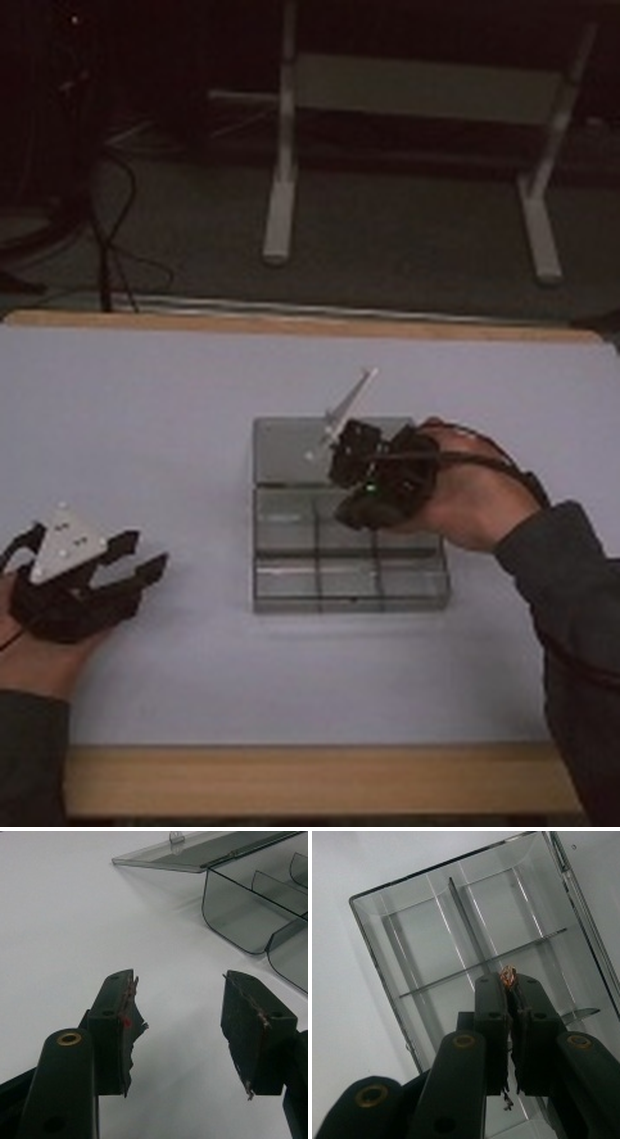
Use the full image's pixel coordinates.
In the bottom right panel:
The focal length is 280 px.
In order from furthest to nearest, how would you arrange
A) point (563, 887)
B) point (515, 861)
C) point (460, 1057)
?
1. point (515, 861)
2. point (563, 887)
3. point (460, 1057)

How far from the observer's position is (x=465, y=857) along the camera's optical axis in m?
0.160

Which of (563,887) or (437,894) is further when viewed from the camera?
(437,894)

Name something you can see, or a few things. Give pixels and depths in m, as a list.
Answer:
- divided box (398,947): 0.201 m

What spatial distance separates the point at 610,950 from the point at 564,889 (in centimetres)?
7.3

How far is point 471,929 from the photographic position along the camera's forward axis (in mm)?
202

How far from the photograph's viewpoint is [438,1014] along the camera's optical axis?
7.89 inches

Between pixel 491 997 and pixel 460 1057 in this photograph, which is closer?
pixel 460 1057

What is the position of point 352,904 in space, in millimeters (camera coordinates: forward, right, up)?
(158, -64, 45)

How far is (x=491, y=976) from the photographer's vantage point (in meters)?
0.121

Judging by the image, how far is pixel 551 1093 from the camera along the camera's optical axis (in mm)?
79

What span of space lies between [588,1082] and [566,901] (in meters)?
0.138

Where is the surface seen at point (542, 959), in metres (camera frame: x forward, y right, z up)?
(0.203, 0.056, 0.018)

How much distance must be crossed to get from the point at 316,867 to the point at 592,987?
211 millimetres

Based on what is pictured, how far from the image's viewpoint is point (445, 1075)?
0.062 metres

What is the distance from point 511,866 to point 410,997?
11.9 centimetres

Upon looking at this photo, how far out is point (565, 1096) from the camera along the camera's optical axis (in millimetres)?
70

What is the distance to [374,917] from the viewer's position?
0.662 ft
